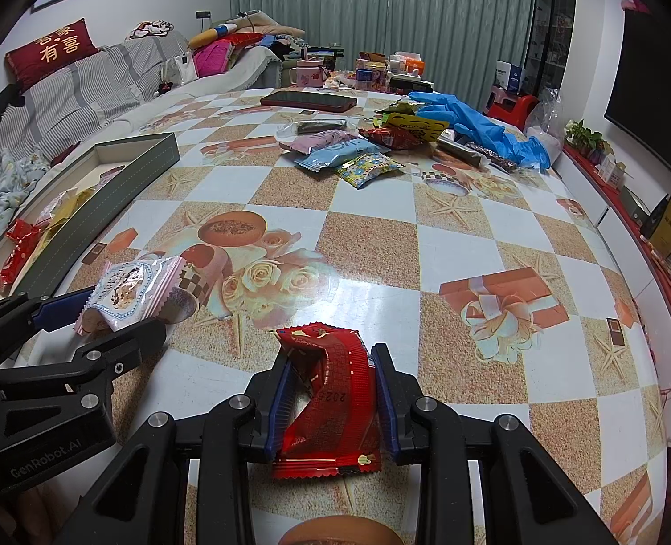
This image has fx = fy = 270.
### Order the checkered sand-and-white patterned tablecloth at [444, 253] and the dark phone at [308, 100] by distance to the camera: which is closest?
the checkered sand-and-white patterned tablecloth

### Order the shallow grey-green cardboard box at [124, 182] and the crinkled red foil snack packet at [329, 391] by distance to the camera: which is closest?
the crinkled red foil snack packet

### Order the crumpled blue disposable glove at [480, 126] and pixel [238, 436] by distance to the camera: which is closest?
pixel [238, 436]

